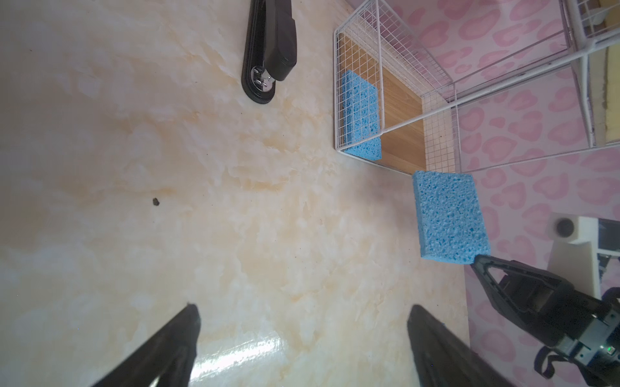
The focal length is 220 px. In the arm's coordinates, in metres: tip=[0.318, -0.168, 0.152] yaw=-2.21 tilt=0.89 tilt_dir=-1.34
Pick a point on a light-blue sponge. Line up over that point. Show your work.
Light-blue sponge: at (450, 222)
Going straight down, the gripper lands at: (204, 273)
Gap right in the image ≈ 0.261 m
Gap up in the image ≈ 0.046 m
Image right, in the arm's axes = (cos(yaw), sin(yaw)) = (cos(-2.21), sin(-2.21)) = (-0.597, -0.803)
Image up, in the arm's axes = (-sin(yaw), cos(yaw)) = (0.803, -0.597)
Move = gap right * image right + gap up * image up = 0.261 * (-0.597, -0.803) + 0.046 * (0.803, -0.597) = (-0.119, -0.237) m
Goal = tip + move = (0.318, -0.168) + (-0.119, -0.237) = (0.199, -0.405) m
Distance to move = sqrt((-0.119)^2 + (-0.237)^2) = 0.265 m
Lined up before the move (within 0.02 m)? 0.265 >= 0.02, so no
